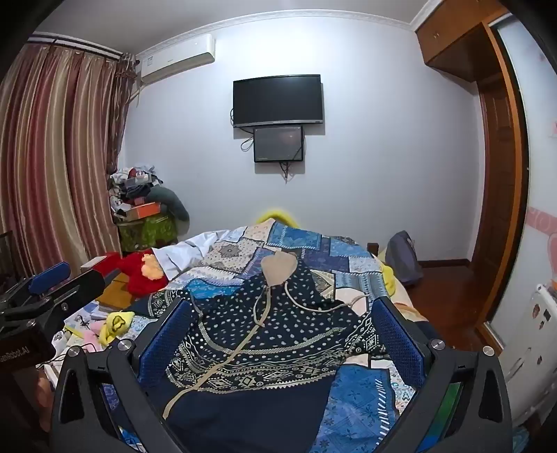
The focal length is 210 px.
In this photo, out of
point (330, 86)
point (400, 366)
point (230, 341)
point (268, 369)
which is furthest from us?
point (330, 86)

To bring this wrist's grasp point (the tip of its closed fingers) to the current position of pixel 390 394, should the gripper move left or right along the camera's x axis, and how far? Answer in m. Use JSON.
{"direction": "right", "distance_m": 0.180}

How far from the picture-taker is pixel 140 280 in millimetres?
700

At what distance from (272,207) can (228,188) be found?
0.43m

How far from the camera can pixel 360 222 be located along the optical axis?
179.1 cm

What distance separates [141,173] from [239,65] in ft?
4.43

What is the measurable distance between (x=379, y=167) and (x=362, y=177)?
0.19 metres

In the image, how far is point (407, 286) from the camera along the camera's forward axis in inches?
60.98

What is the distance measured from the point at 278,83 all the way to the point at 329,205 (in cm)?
114.9

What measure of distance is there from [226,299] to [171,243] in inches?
60.07

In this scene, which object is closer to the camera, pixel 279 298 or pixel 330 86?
pixel 279 298

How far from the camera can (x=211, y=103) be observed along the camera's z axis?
1.63 m

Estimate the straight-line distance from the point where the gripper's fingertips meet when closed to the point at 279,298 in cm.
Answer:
50.1

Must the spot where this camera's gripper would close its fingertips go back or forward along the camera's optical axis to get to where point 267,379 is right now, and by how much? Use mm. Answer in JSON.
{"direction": "forward", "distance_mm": 171}

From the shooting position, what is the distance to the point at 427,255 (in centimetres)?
179.2

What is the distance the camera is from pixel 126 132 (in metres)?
1.77

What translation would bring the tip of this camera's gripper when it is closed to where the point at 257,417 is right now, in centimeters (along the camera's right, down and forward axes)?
(-3.3, 22.1, 9.1)

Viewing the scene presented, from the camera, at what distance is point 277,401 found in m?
0.24

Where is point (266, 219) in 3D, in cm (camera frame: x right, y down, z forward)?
(-12.4, -14.3, 187.7)

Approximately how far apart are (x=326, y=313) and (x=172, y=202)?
1718 mm

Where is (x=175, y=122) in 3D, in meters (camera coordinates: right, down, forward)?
(-1.030, -1.110, 1.710)

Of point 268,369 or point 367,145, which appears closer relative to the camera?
point 268,369

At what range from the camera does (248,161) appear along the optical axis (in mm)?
1760

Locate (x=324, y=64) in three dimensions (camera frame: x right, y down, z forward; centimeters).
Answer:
(38.6, -149.9, 140.2)

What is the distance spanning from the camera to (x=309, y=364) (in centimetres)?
34.4

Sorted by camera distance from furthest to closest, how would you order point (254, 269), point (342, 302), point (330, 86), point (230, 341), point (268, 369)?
point (330, 86) > point (254, 269) > point (342, 302) > point (230, 341) > point (268, 369)
